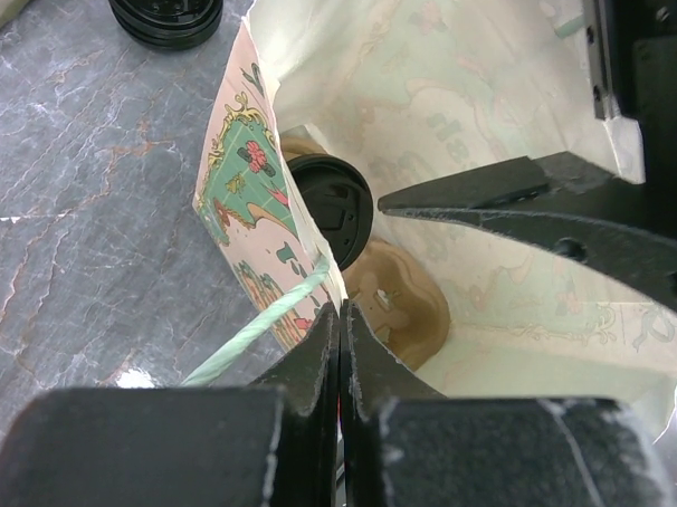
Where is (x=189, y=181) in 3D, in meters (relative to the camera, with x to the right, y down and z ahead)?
(-0.127, -0.062, 0.376)

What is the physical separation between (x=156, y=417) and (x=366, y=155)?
0.306 meters

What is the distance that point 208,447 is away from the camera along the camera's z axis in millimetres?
31

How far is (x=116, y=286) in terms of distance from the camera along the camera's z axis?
1.146 feet

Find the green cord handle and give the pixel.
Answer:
[256, 323]

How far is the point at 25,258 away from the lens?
0.333 m

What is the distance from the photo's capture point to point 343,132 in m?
0.331

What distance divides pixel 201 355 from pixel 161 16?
275mm

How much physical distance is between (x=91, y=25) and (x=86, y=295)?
0.740ft

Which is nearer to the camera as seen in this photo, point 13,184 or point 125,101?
point 13,184

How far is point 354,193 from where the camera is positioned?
0.280 meters

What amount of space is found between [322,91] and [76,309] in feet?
0.817

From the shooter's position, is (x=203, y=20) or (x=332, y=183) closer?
(x=332, y=183)

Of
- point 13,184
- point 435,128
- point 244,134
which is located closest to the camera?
point 244,134

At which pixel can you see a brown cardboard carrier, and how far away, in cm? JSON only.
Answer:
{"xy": [412, 306], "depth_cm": 35.1}

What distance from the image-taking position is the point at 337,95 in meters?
0.299

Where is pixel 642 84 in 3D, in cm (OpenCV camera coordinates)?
(8.1, -4.5, 11.5)

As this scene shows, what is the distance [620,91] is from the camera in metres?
0.139

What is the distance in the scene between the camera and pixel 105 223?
0.352 m
